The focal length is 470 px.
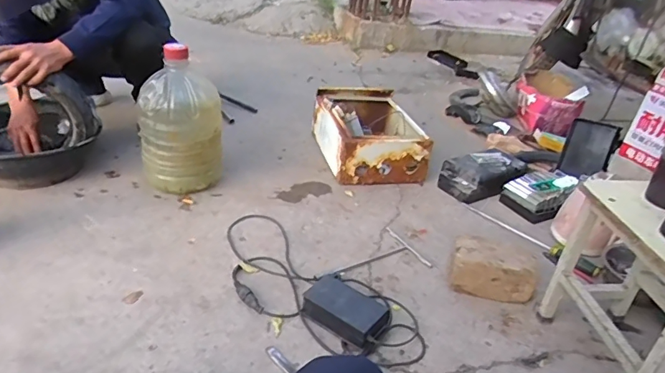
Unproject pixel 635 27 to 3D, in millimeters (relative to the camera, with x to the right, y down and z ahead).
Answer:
(1295, -680, 2009)

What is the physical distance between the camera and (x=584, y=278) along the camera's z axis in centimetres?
120.0

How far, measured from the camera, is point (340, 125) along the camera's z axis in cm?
145.2

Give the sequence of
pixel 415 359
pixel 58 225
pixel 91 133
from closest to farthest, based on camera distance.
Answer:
pixel 415 359
pixel 58 225
pixel 91 133

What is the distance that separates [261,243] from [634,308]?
88.8 centimetres

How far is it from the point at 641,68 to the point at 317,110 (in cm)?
150.5

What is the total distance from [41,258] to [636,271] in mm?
1323

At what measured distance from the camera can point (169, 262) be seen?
1.111 metres

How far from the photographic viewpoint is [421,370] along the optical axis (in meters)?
0.931

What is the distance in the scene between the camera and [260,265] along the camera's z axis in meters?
1.124

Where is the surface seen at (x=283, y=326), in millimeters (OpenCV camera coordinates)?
(-103, 295, 986)

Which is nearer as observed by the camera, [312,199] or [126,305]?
[126,305]

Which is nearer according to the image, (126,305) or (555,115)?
(126,305)

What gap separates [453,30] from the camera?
2675 mm

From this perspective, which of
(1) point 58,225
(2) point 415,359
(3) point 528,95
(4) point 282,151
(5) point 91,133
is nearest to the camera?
(2) point 415,359

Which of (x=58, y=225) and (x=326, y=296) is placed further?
(x=58, y=225)

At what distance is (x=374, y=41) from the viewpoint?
256.2cm

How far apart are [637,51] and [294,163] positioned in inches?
61.11

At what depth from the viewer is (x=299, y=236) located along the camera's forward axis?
1244 mm

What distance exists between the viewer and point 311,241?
123.7cm

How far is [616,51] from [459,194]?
4.038 ft

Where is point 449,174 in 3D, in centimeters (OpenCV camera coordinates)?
(37.0, -3.6, 148.9)

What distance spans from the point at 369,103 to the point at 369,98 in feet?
0.067
